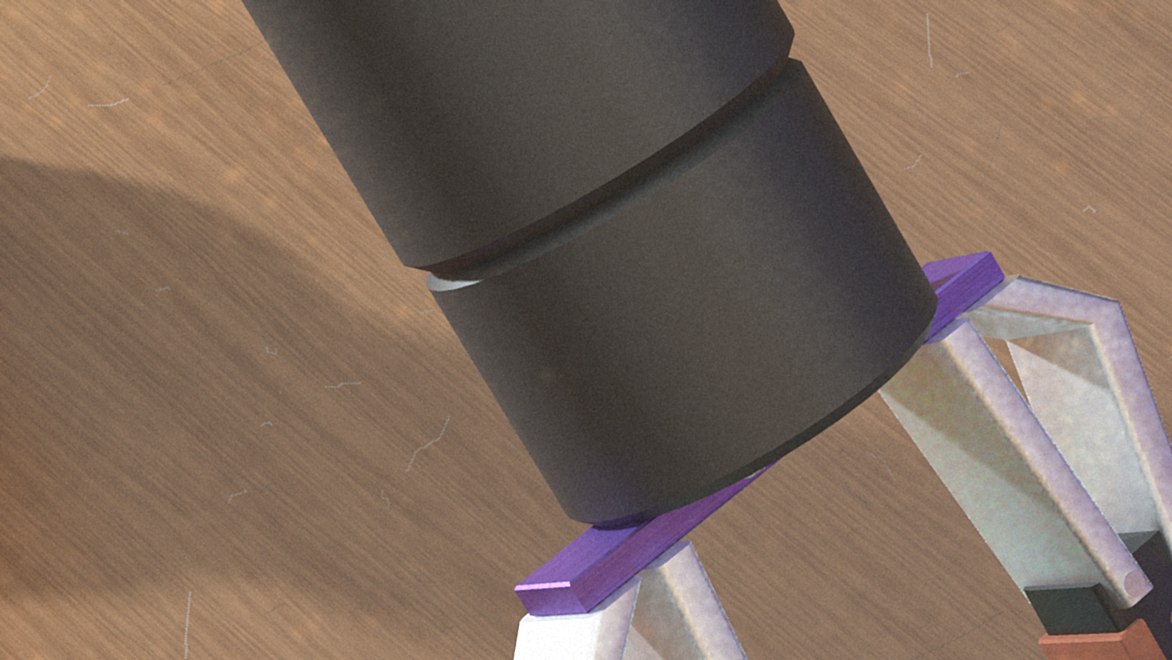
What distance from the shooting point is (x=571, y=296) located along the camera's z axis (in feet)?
1.95

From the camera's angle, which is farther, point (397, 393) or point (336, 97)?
point (397, 393)

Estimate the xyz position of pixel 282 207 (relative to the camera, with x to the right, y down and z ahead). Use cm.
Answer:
(-8.6, -3.5, 108.9)

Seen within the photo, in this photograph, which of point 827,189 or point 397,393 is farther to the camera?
point 397,393

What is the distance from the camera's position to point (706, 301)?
0.59 m

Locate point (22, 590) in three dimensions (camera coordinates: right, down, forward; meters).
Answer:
(-0.149, 0.069, 1.013)

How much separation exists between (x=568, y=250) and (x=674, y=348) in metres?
0.02

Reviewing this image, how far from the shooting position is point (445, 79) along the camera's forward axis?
0.58 meters

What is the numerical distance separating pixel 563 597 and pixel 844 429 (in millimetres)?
440

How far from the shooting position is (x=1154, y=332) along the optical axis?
3.462 ft

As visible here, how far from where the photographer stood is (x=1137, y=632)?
0.65 meters

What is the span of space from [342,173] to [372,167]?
497mm

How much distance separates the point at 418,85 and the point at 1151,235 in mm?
524

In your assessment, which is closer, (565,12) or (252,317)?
(565,12)

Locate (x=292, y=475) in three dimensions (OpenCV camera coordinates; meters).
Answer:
(-0.079, 0.039, 1.033)

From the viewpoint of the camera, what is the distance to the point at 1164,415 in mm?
1038

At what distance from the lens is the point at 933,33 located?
3.684ft

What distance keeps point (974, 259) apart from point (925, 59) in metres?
0.48

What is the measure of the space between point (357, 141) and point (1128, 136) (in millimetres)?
535

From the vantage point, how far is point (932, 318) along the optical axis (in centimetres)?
61.5

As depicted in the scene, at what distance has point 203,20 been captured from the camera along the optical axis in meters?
1.13
